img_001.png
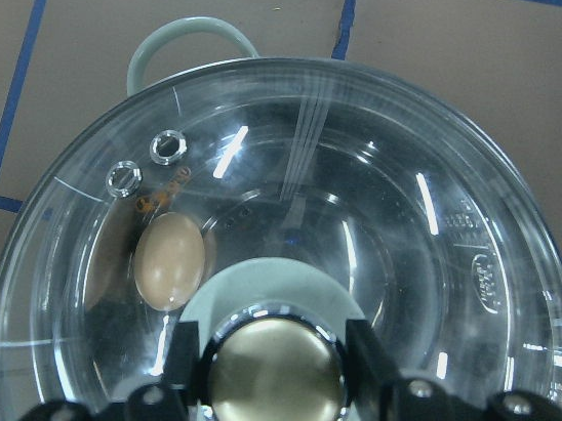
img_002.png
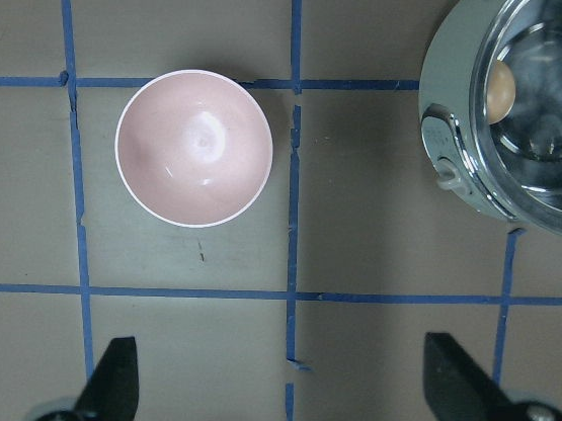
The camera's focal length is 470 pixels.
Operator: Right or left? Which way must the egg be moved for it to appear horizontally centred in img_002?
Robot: left
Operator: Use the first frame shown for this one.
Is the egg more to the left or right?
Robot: left
